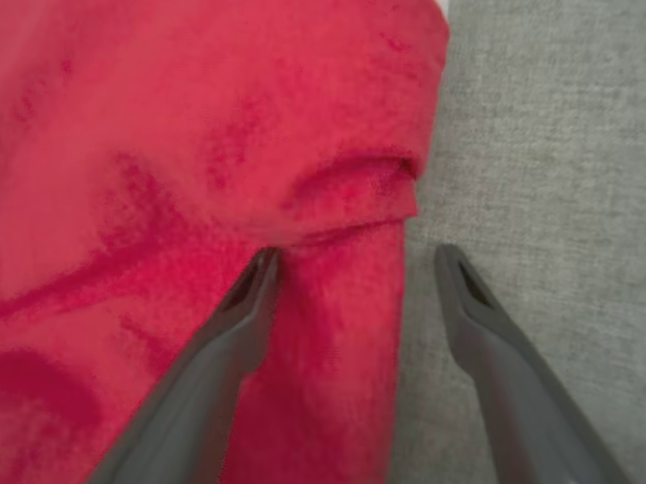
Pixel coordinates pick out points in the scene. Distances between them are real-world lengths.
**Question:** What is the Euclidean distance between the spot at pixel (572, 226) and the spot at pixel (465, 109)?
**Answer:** about 4.0 cm

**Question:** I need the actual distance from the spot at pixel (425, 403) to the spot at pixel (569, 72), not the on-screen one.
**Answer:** about 8.9 cm

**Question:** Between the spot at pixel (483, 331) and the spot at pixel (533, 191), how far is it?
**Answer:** about 3.8 cm

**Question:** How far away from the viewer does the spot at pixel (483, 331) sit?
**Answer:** about 7.7 cm

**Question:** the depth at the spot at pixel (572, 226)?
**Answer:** about 8.6 cm

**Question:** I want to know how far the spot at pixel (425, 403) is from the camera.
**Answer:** about 9.3 cm

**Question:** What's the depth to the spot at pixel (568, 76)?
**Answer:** about 9.1 cm

